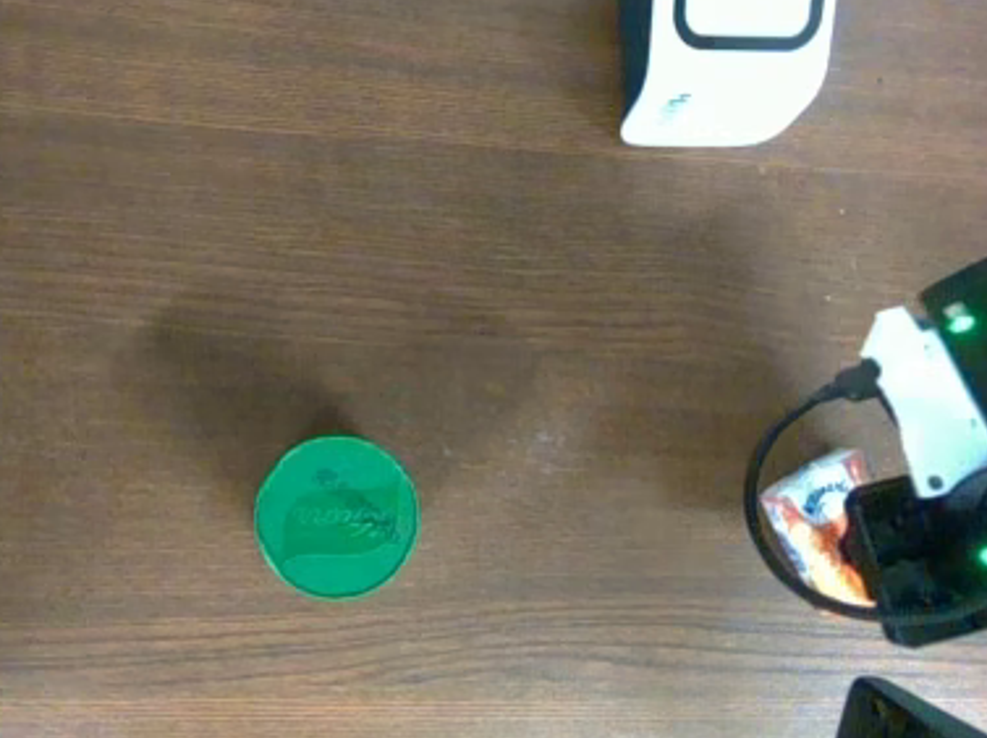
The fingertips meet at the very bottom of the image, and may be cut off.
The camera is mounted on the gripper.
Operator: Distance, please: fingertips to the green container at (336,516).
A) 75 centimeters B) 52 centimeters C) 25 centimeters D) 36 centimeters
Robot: C
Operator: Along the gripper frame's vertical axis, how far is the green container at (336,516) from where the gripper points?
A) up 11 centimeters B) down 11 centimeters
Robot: B
